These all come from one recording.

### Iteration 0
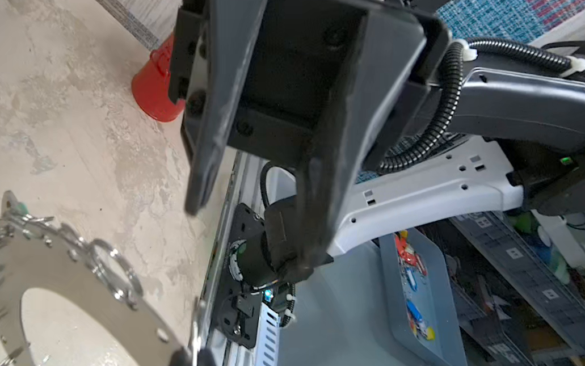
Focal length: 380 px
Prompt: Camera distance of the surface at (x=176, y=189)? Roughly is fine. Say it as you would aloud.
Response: Fifty-three centimetres.

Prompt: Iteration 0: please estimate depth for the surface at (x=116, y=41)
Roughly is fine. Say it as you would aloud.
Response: Fifty-six centimetres.


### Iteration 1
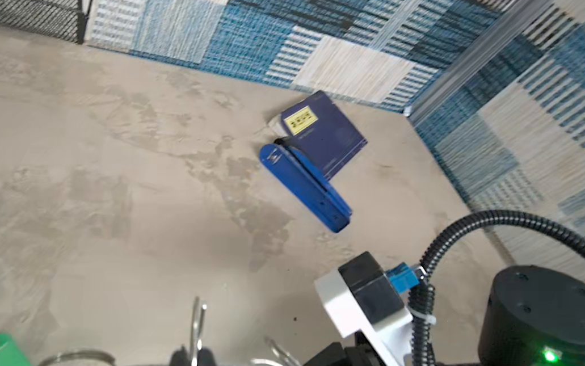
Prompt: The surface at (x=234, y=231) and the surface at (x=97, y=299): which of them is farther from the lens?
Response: The surface at (x=234, y=231).

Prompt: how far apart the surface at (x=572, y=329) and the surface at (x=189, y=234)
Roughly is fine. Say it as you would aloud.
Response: Thirty-two centimetres.

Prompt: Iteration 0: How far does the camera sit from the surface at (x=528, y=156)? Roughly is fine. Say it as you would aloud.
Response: Forty-two centimetres.

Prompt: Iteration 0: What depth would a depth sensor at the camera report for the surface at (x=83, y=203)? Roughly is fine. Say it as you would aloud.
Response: Forty centimetres.


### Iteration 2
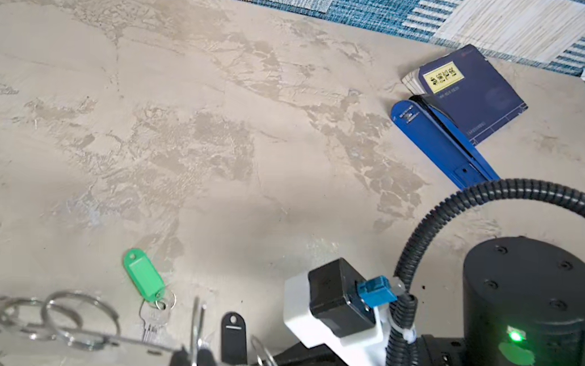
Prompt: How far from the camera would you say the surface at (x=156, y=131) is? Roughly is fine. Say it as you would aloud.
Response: Forty centimetres.

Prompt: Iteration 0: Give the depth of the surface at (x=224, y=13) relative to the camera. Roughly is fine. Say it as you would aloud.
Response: Eleven centimetres.

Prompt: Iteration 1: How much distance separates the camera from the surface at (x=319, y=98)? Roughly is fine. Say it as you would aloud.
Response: Seventy-six centimetres.

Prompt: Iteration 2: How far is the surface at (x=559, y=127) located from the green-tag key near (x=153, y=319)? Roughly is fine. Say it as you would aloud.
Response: Seventy-two centimetres.

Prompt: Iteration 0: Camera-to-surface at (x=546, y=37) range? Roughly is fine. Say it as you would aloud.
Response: Sixty-seven centimetres.

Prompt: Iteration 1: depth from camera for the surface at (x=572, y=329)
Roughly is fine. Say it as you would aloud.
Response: Twenty-seven centimetres.

